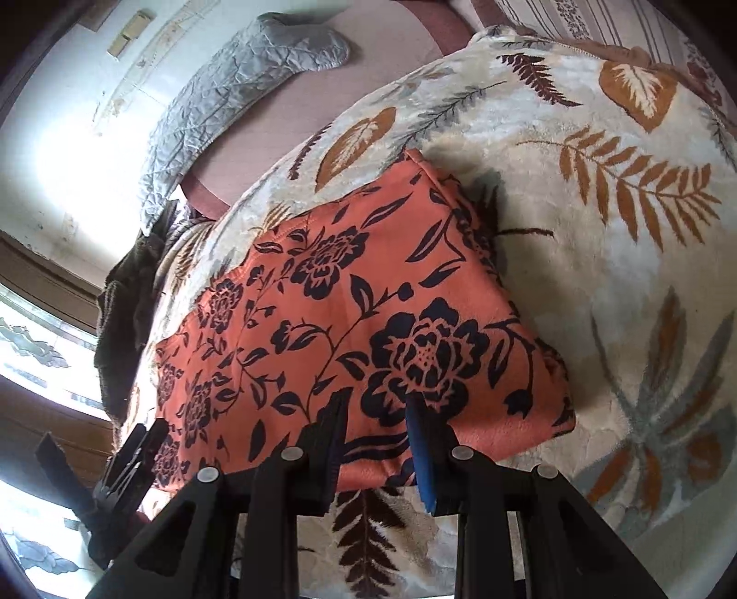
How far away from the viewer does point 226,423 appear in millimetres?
192

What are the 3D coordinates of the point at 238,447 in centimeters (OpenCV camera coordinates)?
(-9.7, 8.8, 17.4)

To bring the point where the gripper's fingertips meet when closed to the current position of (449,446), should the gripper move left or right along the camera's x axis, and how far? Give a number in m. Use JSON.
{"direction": "right", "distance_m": 0.023}

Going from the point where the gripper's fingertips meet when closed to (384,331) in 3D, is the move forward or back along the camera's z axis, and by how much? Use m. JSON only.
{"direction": "forward", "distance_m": 0.027}

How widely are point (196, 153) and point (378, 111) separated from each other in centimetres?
36.2

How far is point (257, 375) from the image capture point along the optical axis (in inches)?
7.71

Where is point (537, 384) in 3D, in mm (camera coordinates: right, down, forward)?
(66, 24, 100)

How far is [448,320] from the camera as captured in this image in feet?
0.435

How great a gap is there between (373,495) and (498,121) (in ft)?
1.076

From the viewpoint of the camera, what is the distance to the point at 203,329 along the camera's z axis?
303 mm

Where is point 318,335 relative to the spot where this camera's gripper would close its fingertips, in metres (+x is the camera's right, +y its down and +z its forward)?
(-0.037, -0.030, 0.051)

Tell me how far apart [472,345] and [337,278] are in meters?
0.107

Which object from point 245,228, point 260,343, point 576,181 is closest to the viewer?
point 576,181

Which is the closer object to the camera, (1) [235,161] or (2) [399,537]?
(2) [399,537]

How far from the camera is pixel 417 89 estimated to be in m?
0.334

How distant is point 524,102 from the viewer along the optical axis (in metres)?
0.198

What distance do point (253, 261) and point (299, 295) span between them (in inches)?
4.45

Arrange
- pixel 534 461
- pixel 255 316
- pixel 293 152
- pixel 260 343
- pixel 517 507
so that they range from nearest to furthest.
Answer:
pixel 517 507 → pixel 534 461 → pixel 260 343 → pixel 255 316 → pixel 293 152

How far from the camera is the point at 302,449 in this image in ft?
0.271

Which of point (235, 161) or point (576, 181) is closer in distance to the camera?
point (576, 181)

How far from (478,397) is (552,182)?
15.9 cm

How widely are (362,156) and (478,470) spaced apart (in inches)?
14.00

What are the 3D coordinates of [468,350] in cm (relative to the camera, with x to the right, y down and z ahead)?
(4.2, 1.1, 12.2)

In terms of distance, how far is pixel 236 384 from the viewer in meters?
0.207

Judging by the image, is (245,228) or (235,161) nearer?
(245,228)

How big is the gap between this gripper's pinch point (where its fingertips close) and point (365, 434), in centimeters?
2.1

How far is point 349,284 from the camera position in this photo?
18.3cm
